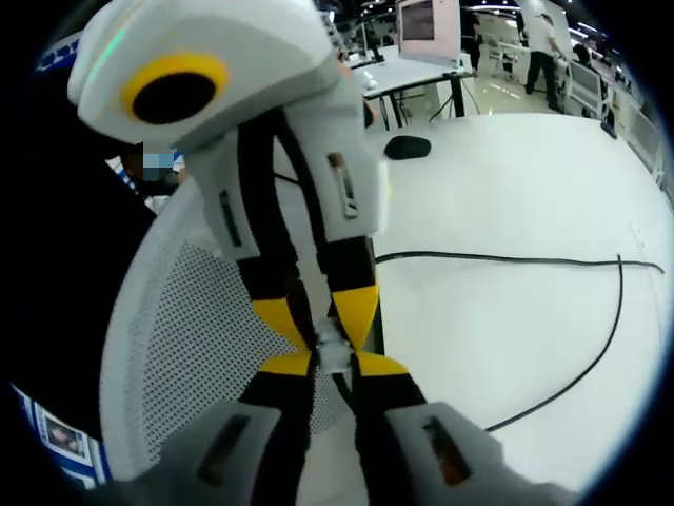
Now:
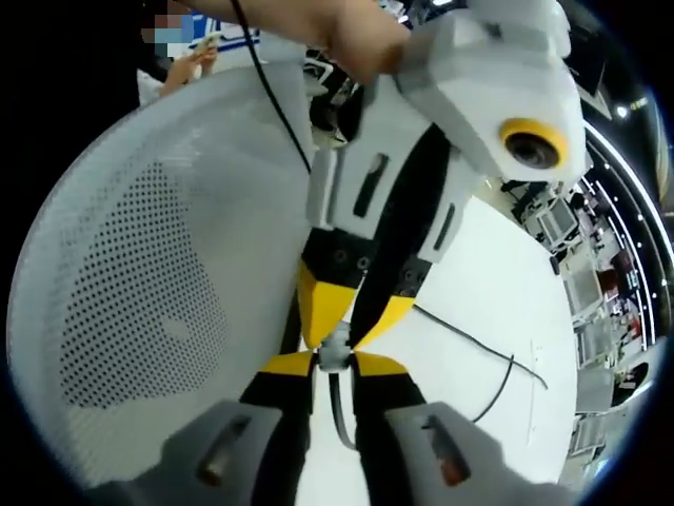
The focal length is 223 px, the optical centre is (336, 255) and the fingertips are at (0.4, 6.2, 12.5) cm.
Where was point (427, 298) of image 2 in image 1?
[492, 243]
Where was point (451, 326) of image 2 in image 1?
[536, 258]
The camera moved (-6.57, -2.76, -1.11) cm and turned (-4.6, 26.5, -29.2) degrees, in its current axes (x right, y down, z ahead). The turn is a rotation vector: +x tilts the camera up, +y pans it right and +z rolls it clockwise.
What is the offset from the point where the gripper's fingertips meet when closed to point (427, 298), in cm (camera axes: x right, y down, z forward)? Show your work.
Same point in image 1: (492, 243)
Lens distortion: too large to triangulate
Depth ≈ 33.0 cm
Right of the camera ≈ 14.5 cm
Down from the camera ≈ 6.9 cm
Offset = (right, down, depth) - fingertips = (14.5, 6.9, 33.0) - (0.4, 6.2, 12.5) = (14.1, 0.7, 20.5) cm
If I closed now, would that point be between the fingertips? no
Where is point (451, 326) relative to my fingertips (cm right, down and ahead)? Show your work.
Same point in image 1: (536, 258)
Lens distortion: too large to triangulate
Depth ≈ 31.5 cm
Right of the camera ≈ 18.7 cm
Down from the camera ≈ 11.5 cm
Offset = (right, down, depth) - fingertips = (18.7, 11.5, 31.5) - (0.4, 6.2, 12.5) = (18.3, 5.3, 19.0) cm
If I closed now, would that point be between the fingertips? no
